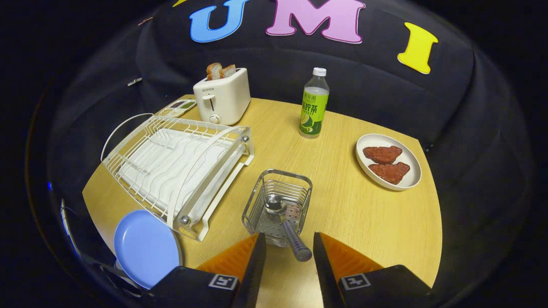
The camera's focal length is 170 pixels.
**Question:** Compared with the wooden table near (x=370, y=220), is the spot at (x=405, y=159) farther from the camera? Yes or no?
**Answer:** yes

**Question:** What's the camera-distance offset of the spot at (x=259, y=117) beyond the spot at (x=348, y=150)? (in centimetres)
**Answer:** The gap is 11.9cm.

**Question:** Depth of the spot at (x=225, y=86) from the viewer? (in centimetres)
**Answer:** Maybe 38.3cm.

**Question:** Farther one, the spot at (x=212, y=209) or the spot at (x=368, y=126)?
**Answer:** The spot at (x=368, y=126) is deeper.

**Question:** what's the real distance the wooden table near (x=370, y=220) to the spot at (x=225, y=86)
(in centimetres)
**Answer:** Just about 47.5cm.

**Question:** More than 55cm between the camera and the spot at (x=237, y=157)? Yes or no?
**Answer:** no

